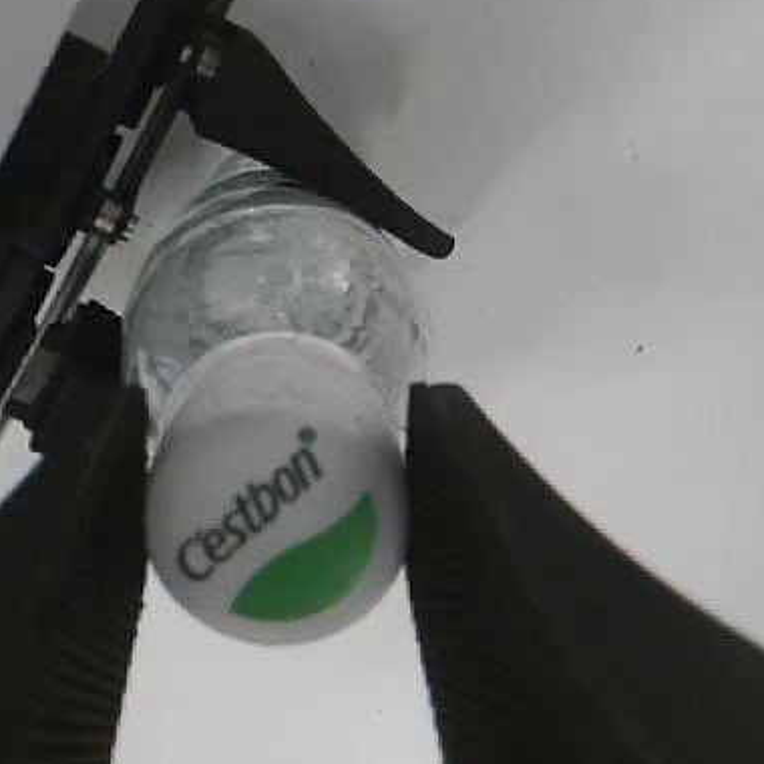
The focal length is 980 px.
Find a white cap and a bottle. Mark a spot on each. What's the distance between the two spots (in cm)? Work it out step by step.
White cap: at (278, 487), depth ≈ 11.7 cm
Bottle: at (314, 296), depth ≈ 17.7 cm
Offset in the image plane ≈ 2.1 cm
Depth offset = 17.7 - 11.7 = 6.0 cm
Total distance = √(offset in the image plane² + depth offset²) = √(2.1² + 6.0²) = 6.4 cm
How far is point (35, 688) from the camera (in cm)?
7.0
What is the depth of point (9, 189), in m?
0.197
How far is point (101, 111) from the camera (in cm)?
21.0
